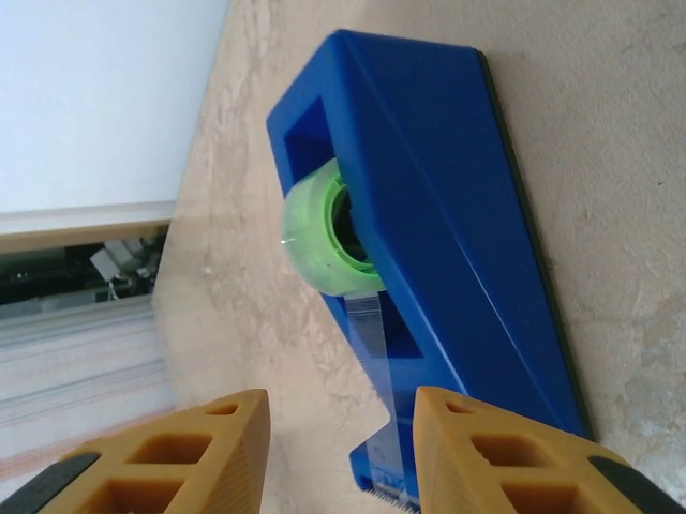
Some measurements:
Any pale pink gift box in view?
no
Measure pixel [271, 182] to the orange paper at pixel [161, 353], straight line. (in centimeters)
not in view
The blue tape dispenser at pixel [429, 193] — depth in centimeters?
12.6
